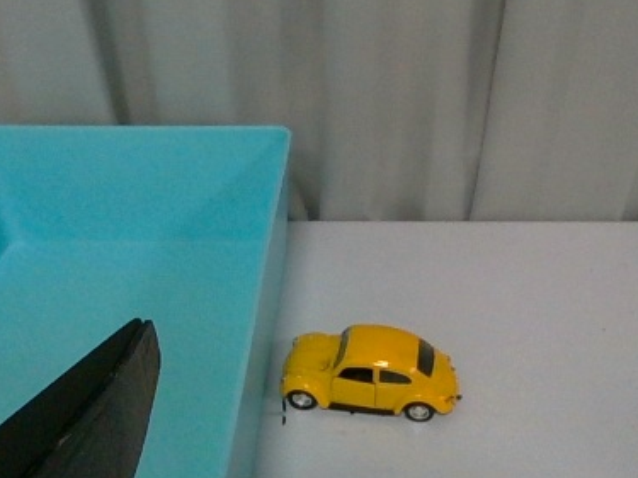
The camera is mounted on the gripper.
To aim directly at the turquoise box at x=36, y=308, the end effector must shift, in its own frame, down.
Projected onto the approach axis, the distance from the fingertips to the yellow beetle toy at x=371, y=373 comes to 20 cm.
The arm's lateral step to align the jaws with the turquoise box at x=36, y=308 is 24 cm left.
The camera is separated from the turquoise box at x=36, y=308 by 47 cm.
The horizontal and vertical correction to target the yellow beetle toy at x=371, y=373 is 0 cm left and 22 cm down.
